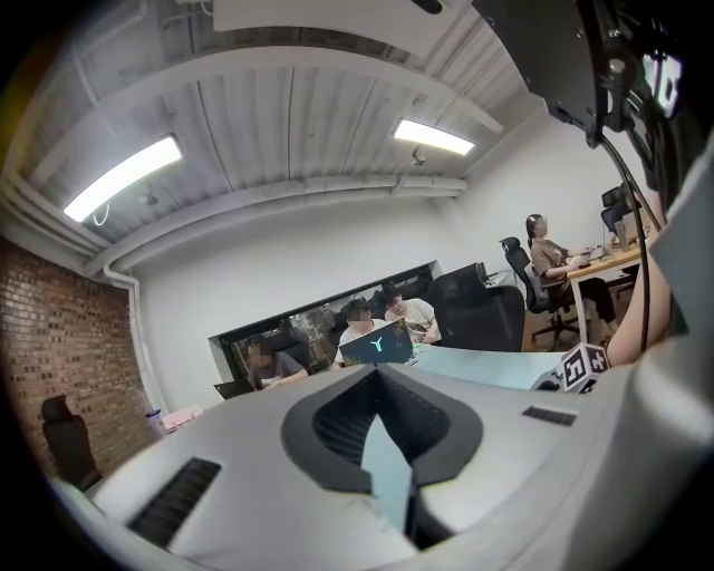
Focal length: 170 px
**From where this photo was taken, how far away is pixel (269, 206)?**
55.8 inches.

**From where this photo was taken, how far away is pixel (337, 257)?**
78.9 inches.

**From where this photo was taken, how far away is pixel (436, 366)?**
24.2 inches.

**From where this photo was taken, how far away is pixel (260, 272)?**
66.8 inches.

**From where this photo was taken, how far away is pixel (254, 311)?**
63.3 inches.

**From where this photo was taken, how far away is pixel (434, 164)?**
81.8 inches.

